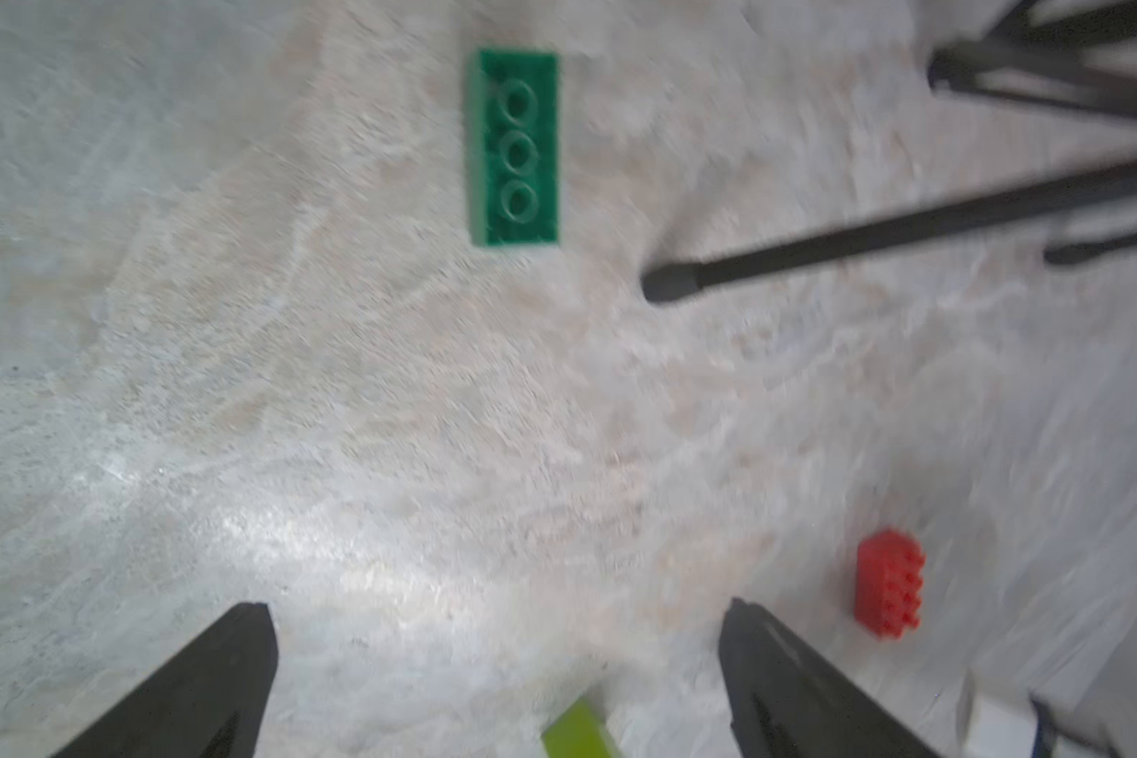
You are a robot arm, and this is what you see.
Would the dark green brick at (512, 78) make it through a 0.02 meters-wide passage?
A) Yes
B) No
B) No

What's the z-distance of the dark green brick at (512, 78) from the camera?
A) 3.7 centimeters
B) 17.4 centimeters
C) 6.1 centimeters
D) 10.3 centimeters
B) 17.4 centimeters

